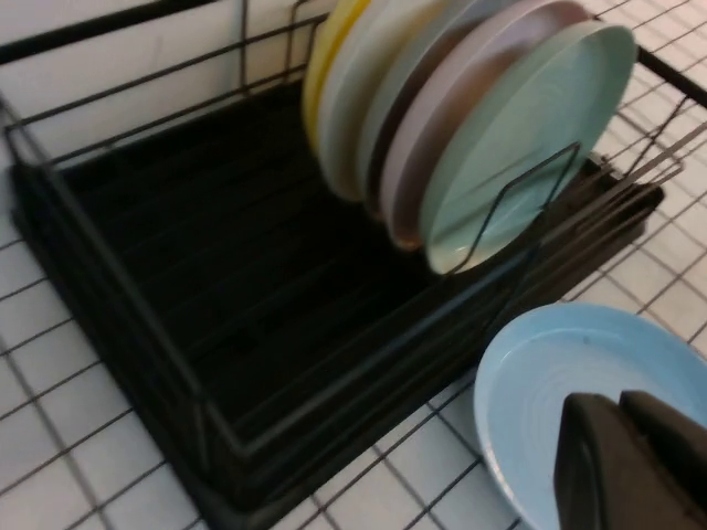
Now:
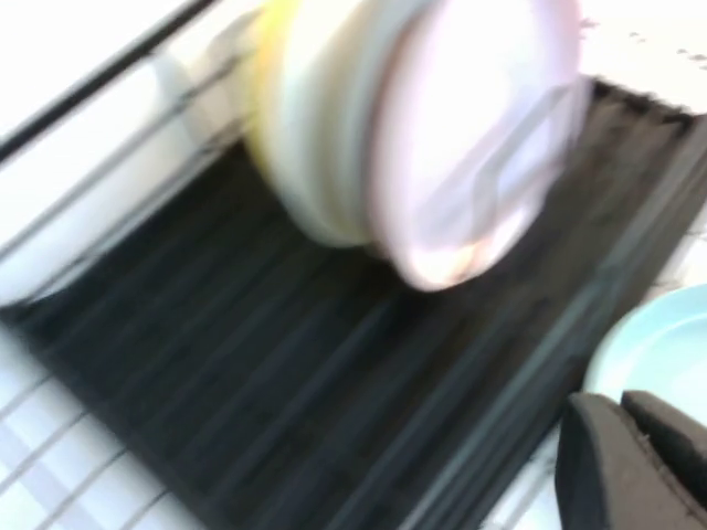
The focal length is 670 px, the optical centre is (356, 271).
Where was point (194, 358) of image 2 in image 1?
[179, 249]
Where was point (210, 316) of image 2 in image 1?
[200, 219]
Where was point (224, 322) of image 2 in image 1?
[212, 228]
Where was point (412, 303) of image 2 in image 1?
[378, 253]
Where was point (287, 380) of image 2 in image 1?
[258, 287]
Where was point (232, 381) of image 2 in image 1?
[209, 276]
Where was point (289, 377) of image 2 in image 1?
[260, 284]
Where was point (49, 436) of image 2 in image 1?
[29, 281]
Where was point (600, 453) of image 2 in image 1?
on the gripper
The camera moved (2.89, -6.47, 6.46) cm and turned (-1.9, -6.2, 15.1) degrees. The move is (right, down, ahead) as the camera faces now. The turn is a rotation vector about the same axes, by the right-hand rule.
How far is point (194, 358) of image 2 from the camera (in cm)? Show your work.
Match in image 1: (179, 249)
Lens distortion: small
Without the rotation = (179, 249) rotated by (1.9, 6.2, -15.1) degrees = (251, 264)
Parallax in y = 264 − 358 = -94 px
Pixels from centre = 264 − 271 = -7 px
Depth = (focal length × move down − pixels from centre × move ahead) / parallax = (670 × (-6.47) − (-7) × 6.46) / (-94) = (-4334.9 − (-45.22)) / (-94) = -4289.68 / (-94) = 45.6 cm
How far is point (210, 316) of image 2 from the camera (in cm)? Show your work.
Match in image 1: (200, 219)
Lens distortion: small
Without the rotation = (200, 219) rotated by (1.9, 6.2, -15.1) degrees = (263, 230)
Parallax in y = 230 − 316 = -86 px
Pixels from centre = 230 − 271 = -41 px
Depth = (focal length × move down − pixels from centre × move ahead) / parallax = (670 × (-6.47) − (-41) × 6.46) / (-86) = (-4334.9 − (-264.86)) / (-86) = -4070.04 / (-86) = 47.3 cm
